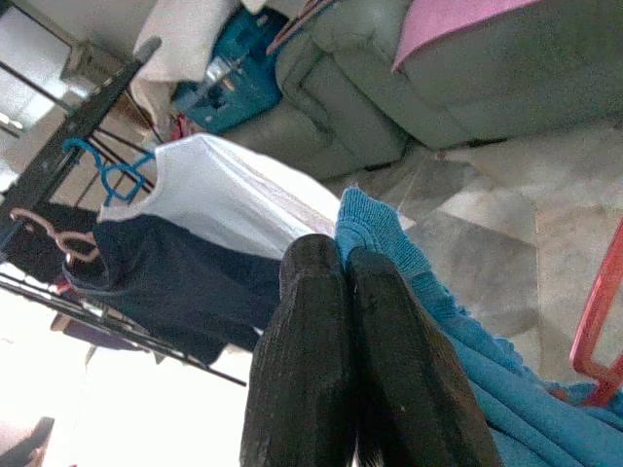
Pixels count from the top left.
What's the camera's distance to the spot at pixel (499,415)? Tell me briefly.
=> 0.100 metres.
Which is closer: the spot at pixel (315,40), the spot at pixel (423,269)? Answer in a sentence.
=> Pretty sure it's the spot at pixel (423,269).
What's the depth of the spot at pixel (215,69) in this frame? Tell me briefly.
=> About 1.233 metres.
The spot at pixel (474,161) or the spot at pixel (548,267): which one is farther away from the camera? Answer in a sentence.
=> The spot at pixel (474,161) is further away.
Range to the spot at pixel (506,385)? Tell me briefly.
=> 0.104 metres or so.
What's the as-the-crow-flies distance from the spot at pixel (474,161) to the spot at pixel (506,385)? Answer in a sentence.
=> That's roughly 1.092 metres.
